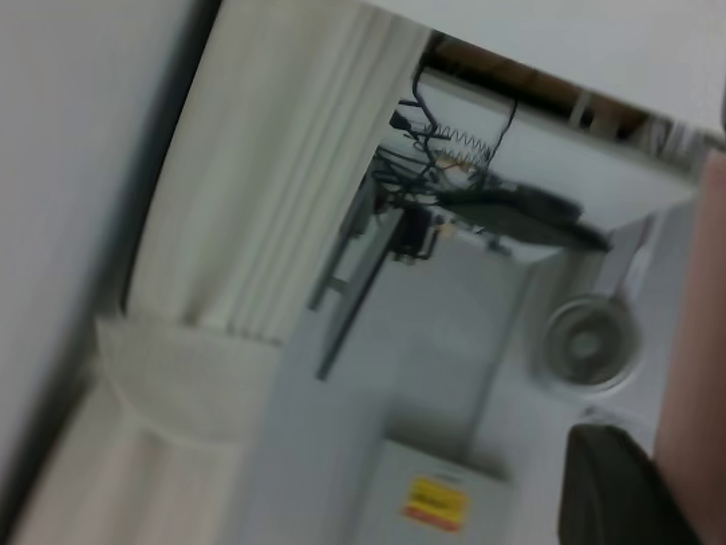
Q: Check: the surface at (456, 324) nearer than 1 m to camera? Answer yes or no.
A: no
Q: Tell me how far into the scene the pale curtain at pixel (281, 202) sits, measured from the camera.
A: 0.79 m
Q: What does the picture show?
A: A tilted, blurry view of a pale curtain beside a light-coloured space with tangled black cables, a round metallic object and a pale box with a yellow and red label.
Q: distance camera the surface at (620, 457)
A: 0.11 m
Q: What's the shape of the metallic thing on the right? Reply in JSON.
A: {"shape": "round"}
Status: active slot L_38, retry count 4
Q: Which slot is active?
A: L_38
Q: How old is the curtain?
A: Can't tell from a photo.
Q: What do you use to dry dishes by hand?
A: A dish towel.
